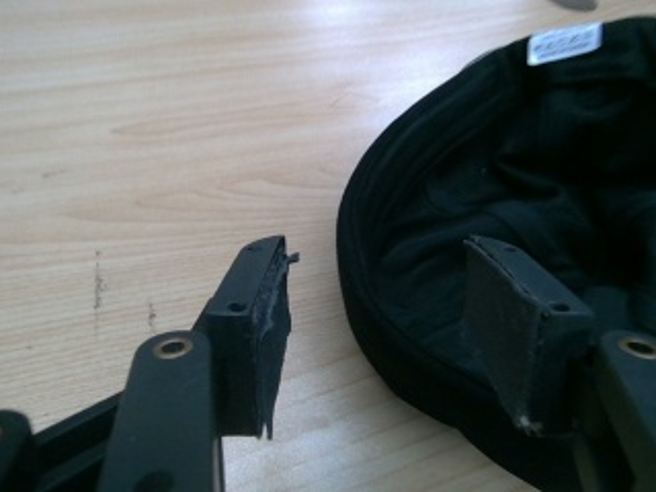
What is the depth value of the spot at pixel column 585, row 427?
6.8 centimeters
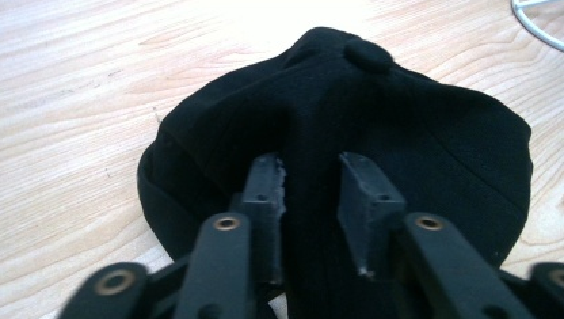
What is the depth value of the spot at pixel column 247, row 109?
10.2 centimeters
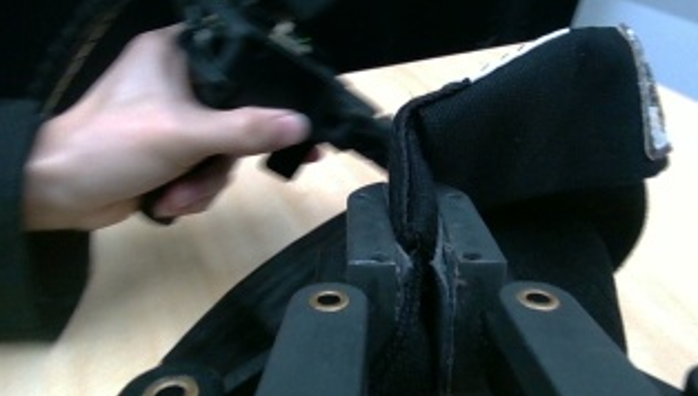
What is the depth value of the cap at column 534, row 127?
13.4 centimeters
